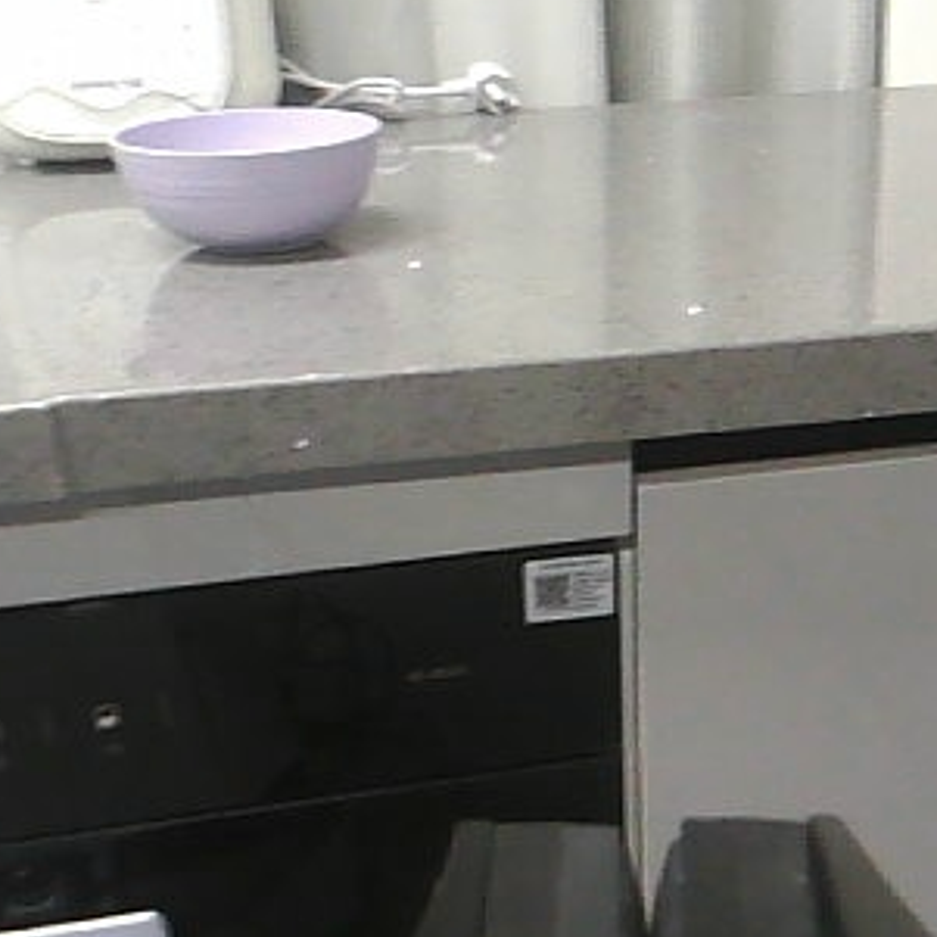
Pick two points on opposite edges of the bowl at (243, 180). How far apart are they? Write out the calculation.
Actual size: about 11.6 cm
Edge pixels: (127, 185), (370, 175)
Apparent size = sqrt((370 - 127)^2 + (185 - 175)^2) = 243 px
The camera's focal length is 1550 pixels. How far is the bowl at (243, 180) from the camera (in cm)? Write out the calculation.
Depth = focal length * actual size / apparent size = 1550 * 11.6 / 243 = 74.0 cm
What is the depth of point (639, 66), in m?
1.240
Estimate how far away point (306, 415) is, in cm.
61.5
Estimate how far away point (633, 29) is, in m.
1.229
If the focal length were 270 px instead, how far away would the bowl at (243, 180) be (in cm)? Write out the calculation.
Depth = focal length * actual size / apparent size = 270 * 11.6 / 243 = 12.9 cm
